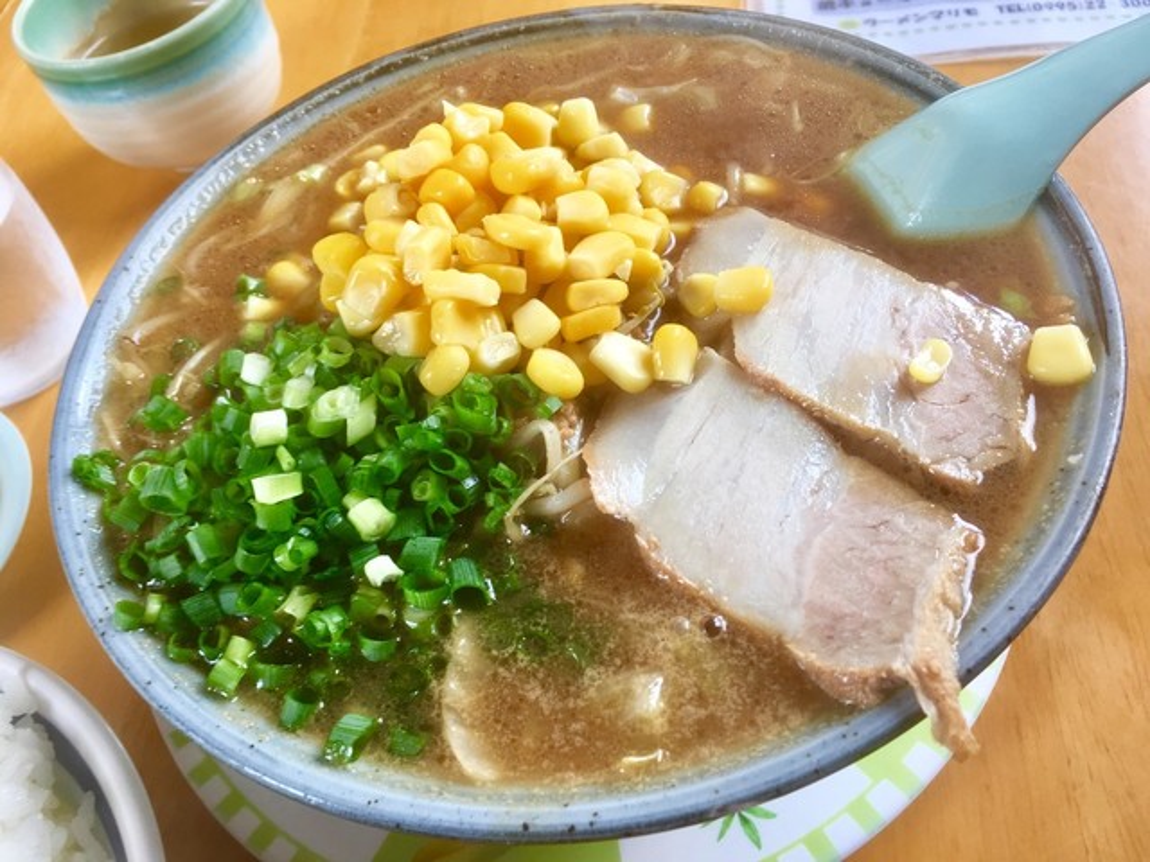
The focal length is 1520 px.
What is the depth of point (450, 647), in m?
0.248
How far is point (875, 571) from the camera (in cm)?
23.9
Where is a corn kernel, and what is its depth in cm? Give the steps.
Pixel: (460, 286)
Opposite edges: (424, 282), (498, 291)
Apparent span = √((498 − 424)² + (291 − 282)²) = 75 px
Real span ≈ 1.3 cm
Depth = focal length × real span / apparent span = 1520 × 1.3 / 75 = 26.3 cm
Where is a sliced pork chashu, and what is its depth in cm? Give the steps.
Pixel: (793, 534)
Opposite edges: (617, 401), (973, 738)
Apparent span = √((973 − 617)² + (738 − 401)²) = 490 px
Real span ≈ 7.9 cm
Depth = focal length × real span / apparent span = 1520 × 7.9 / 490 = 24.5 cm
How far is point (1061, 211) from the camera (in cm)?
27.1
